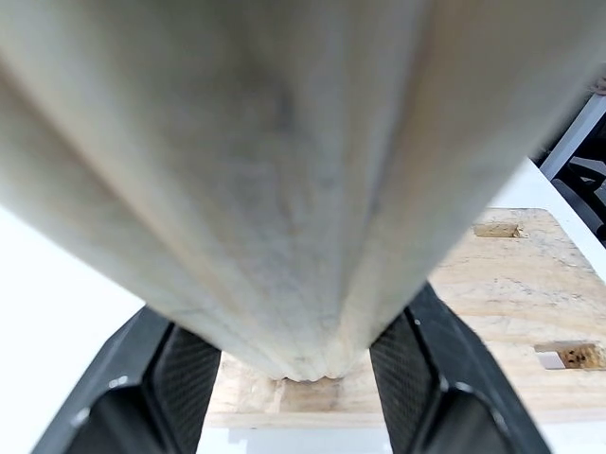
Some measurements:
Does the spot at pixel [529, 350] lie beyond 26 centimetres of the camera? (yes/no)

no

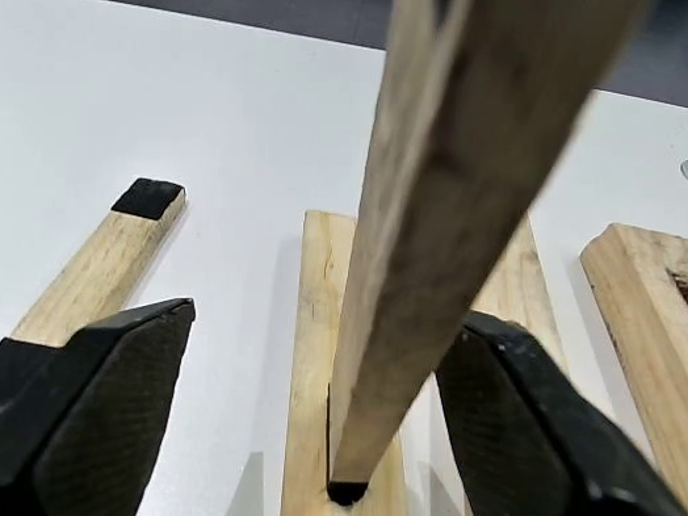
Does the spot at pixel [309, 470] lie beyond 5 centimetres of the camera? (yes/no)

yes

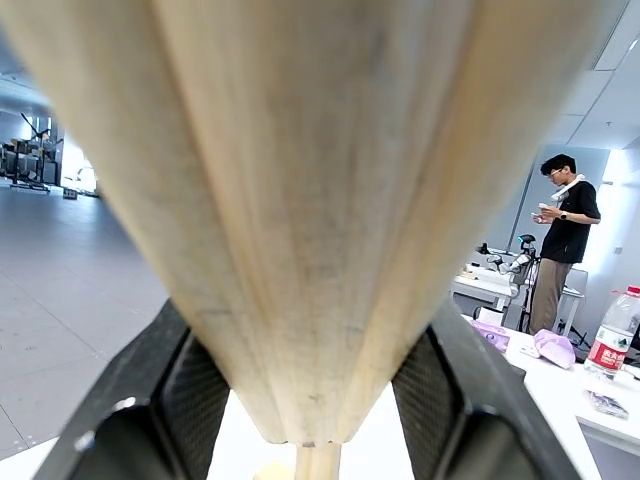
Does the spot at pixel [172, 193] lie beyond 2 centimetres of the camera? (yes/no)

yes

